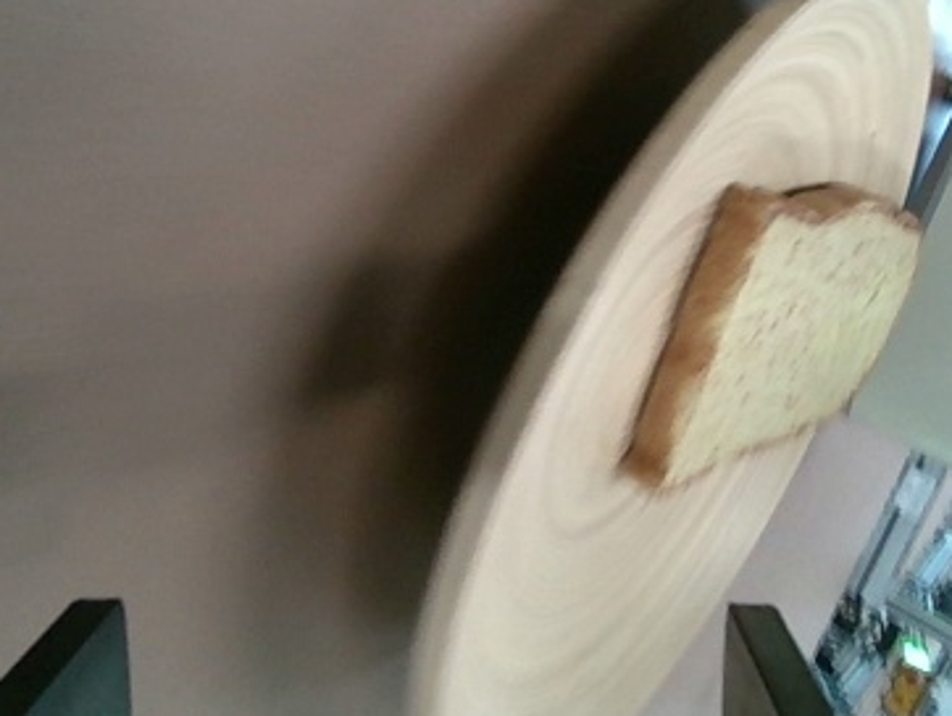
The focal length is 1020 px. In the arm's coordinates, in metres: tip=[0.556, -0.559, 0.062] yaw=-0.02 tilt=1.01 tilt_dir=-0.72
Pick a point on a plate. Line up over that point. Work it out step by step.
Plate: pixel (666, 554)
Spot straight below the gripper: (159, 459)
Offset right in the picture: about 0.172 m
Offset up in the picture: about -0.185 m
Picture right, in the arm's axes = (cos(yaw), sin(yaw)) = (cos(-0.02), sin(-0.02)) = (1.000, -0.020)
Picture up, in the arm's axes = (-sin(yaw), cos(yaw)) = (0.020, 1.000)
Move = offset right * picture right + offset up * picture up = 0.172 * (1.000, -0.020) + (-0.185) * (0.020, 1.000) = (0.168, -0.188) m
Goal = tip + move = (0.556, -0.559) + (0.168, -0.188) = (0.724, -0.747) m
Distance to move = sqrt(0.168^2 + (-0.188)^2) = 0.252 m
Lined up to begin with (within 0.02 m)? 0.252 >= 0.02, so no
